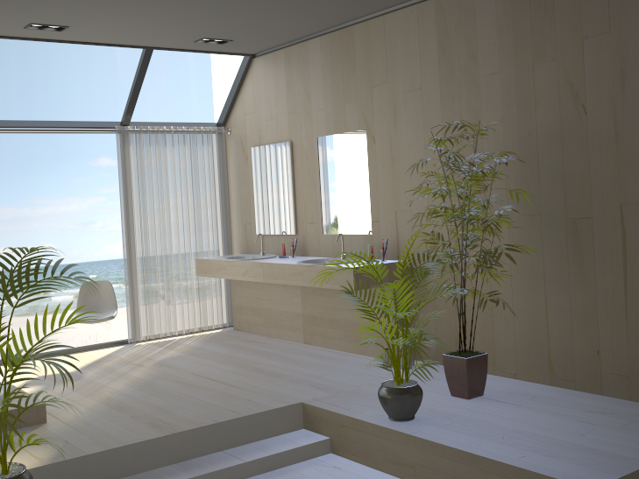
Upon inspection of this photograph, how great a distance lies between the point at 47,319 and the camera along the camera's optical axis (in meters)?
16.8

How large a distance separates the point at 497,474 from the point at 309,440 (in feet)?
4.43

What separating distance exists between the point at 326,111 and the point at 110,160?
11.6 meters

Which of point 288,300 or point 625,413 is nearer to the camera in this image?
point 625,413

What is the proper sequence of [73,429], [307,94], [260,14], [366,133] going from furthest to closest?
[307,94], [366,133], [260,14], [73,429]

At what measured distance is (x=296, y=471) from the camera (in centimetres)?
453

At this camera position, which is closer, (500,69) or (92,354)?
(500,69)

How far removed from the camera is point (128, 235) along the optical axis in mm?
7320

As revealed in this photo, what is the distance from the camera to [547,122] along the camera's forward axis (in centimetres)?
501

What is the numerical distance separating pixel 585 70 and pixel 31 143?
14.2 metres

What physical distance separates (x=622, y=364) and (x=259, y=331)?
372 centimetres

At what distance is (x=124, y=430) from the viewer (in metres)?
4.58

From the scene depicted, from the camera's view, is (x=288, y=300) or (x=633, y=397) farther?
(x=288, y=300)

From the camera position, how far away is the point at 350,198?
6.59m

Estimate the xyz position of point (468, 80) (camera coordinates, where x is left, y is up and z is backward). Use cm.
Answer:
(-105, 112, -548)

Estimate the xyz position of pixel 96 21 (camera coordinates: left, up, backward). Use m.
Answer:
(1.70, 1.67, -5.80)

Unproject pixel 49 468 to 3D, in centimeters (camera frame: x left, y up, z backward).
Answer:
(140, -119, -402)

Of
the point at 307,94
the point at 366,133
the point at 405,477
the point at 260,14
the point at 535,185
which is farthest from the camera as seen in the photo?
the point at 307,94

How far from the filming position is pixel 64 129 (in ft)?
22.7

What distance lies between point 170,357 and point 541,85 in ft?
12.4

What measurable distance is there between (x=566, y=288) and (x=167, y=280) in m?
3.99

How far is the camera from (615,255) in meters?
4.72

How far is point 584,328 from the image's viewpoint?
16.2 ft
